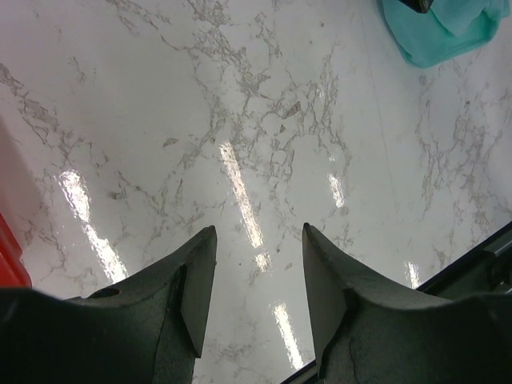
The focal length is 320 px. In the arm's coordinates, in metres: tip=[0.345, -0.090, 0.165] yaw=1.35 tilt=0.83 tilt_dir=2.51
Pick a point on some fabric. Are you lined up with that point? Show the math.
Fabric: at (456, 27)
Going straight down, the gripper lands at: (192, 193)
Gap right in the image ≈ 0.294 m
Gap up in the image ≈ 0.175 m
Image right, in the arm's axes = (cos(yaw), sin(yaw)) = (cos(1.35), sin(1.35)) = (0.219, 0.976)
Image up, in the arm's axes = (-sin(yaw), cos(yaw)) = (-0.976, 0.219)
Move = gap right × image right + gap up × image up = 0.294 × (0.219, 0.976) + 0.175 × (-0.976, 0.219) = (-0.106, 0.325) m
Goal = tip + move = (0.345, -0.090) + (-0.106, 0.325) = (0.239, 0.235) m
Distance to move = √((-0.106)² + 0.325²) = 0.342 m
Lined up (within 0.02 m)? 0.342 ≥ 0.02, so no
